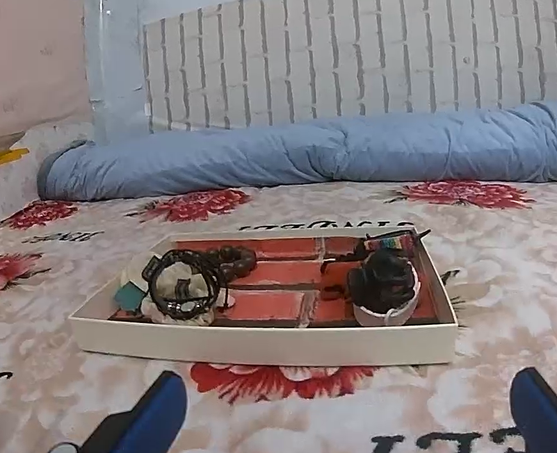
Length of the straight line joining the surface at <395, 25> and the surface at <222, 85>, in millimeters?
Estimated: 649 mm.
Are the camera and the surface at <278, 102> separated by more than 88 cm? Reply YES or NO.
YES
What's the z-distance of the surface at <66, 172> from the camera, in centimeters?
The surface at <66, 172> sits about 115.2 cm away.
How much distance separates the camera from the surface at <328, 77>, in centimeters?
Looks like 129.2 cm.
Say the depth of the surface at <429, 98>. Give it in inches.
Its depth is about 48.2 in.
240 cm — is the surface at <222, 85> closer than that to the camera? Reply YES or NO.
YES
